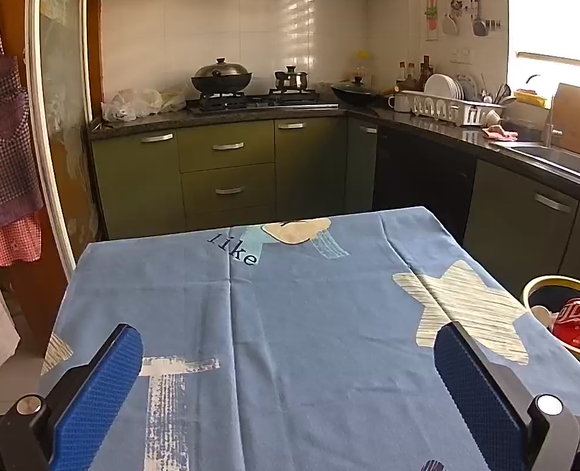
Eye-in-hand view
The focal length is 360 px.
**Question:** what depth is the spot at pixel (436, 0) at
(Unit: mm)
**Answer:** The spot at pixel (436, 0) sits about 1600 millimeters away.

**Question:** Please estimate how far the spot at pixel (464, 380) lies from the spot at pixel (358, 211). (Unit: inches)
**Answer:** Roughly 71.3 inches.

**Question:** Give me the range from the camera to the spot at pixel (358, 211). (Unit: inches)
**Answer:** I'd say 73.4 inches.

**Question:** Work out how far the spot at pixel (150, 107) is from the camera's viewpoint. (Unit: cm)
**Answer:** Roughly 171.7 centimeters.

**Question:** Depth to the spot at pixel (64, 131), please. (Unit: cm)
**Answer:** Somewhere near 107.6 centimeters.

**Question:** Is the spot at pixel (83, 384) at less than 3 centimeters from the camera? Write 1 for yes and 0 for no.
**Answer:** 0

